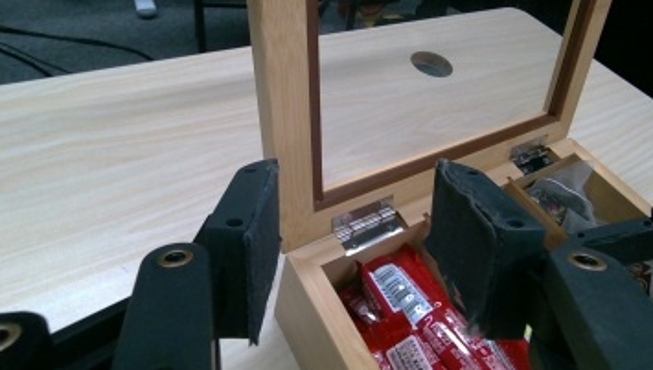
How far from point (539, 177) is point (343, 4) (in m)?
0.189

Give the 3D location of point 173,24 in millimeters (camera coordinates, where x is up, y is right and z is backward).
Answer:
(601, -572, -1471)

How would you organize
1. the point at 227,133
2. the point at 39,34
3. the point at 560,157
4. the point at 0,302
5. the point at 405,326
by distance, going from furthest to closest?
the point at 39,34, the point at 227,133, the point at 560,157, the point at 0,302, the point at 405,326

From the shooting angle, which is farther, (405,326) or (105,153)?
(105,153)

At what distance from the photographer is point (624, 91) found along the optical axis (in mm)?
490

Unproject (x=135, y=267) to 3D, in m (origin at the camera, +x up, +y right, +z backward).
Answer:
(-0.051, -0.118, -0.247)

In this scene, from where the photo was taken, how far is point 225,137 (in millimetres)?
328

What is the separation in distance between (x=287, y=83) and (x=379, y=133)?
63 millimetres

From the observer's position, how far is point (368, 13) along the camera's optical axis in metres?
0.161

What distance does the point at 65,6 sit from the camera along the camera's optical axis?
142.4cm

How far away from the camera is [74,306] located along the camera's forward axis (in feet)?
0.742

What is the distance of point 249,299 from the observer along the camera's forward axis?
0.077 metres

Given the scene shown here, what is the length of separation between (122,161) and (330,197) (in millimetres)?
187

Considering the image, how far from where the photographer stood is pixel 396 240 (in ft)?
0.700

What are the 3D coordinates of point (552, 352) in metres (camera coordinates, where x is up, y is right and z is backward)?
(-0.029, 0.039, -0.069)

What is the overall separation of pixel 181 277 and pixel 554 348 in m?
0.064

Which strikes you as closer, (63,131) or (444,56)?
(444,56)

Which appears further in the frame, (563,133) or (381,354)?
(563,133)

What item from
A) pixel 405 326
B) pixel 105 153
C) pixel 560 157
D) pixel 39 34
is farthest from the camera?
pixel 39 34

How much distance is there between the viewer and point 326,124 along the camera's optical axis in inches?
7.04

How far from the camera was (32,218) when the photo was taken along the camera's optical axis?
0.835 ft

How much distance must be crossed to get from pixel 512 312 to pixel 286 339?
18.1cm
